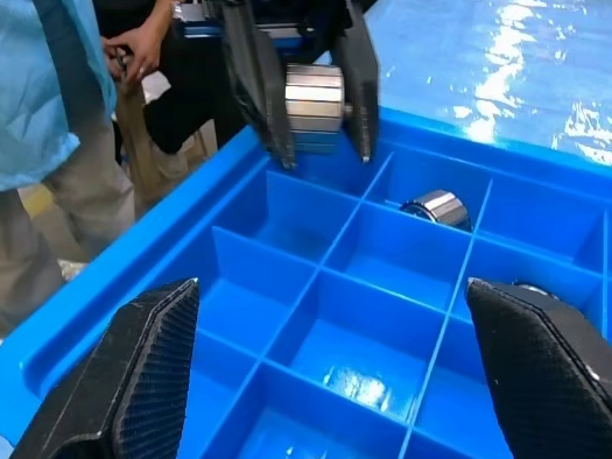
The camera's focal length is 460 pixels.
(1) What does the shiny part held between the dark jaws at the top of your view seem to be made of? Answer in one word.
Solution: Metal
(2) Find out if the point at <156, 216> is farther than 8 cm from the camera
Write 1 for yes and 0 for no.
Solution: 1
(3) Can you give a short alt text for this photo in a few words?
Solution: Robot grippers over a blue divided tray
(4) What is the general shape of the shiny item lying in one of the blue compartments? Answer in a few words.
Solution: Roughly cylindrical
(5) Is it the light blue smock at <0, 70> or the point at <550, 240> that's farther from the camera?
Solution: Measured from the camera, the farther of the light blue smock at <0, 70> and the point at <550, 240> is the light blue smock at <0, 70>.
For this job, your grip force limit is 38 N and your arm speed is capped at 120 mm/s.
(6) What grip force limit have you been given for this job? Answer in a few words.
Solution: 38 N
